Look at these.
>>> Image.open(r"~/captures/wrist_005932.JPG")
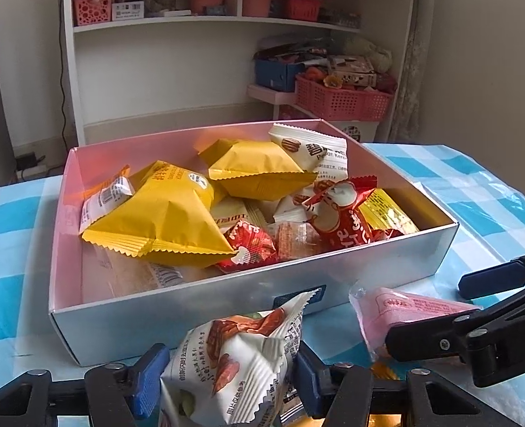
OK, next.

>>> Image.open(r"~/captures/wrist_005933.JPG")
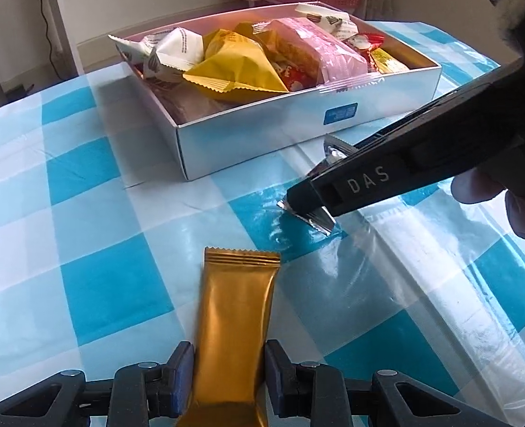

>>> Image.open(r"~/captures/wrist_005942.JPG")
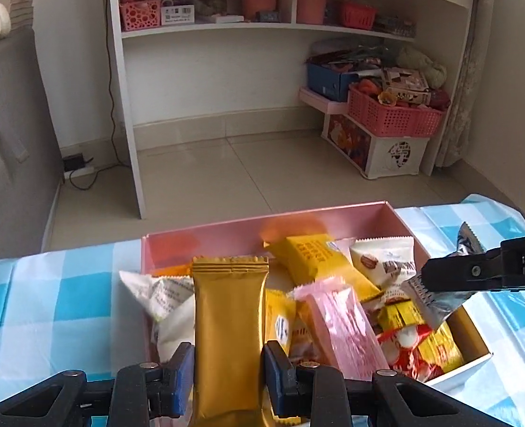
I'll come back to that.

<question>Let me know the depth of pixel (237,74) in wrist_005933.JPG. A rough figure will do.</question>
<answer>about 23 centimeters</answer>
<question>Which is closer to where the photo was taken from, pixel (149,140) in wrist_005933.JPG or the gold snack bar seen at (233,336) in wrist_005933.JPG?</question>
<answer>the gold snack bar seen at (233,336) in wrist_005933.JPG</answer>
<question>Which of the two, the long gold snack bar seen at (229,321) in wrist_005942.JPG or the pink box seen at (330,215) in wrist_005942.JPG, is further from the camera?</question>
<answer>the pink box</answer>
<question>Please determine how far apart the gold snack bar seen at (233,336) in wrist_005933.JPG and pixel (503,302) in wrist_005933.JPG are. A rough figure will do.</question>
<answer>about 17 centimeters</answer>
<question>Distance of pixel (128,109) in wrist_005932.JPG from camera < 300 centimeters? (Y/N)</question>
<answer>Y</answer>
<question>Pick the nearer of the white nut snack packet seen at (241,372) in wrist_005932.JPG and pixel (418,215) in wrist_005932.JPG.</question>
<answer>the white nut snack packet seen at (241,372) in wrist_005932.JPG</answer>
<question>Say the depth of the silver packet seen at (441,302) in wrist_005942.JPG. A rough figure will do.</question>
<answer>about 17 centimeters</answer>
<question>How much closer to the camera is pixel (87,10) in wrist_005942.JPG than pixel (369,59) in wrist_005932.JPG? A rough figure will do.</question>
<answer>23 centimeters</answer>
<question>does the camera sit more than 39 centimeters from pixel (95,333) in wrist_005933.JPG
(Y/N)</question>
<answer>N</answer>
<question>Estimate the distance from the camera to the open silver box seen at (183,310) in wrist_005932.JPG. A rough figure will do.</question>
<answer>about 16 centimeters</answer>
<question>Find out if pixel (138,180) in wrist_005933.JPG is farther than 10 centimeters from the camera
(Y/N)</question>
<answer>Y</answer>
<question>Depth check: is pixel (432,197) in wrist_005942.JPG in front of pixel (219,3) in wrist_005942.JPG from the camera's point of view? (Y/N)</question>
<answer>N</answer>
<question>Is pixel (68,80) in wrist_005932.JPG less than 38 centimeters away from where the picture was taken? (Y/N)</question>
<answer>N</answer>
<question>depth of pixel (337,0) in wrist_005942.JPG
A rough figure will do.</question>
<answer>about 102 centimeters</answer>
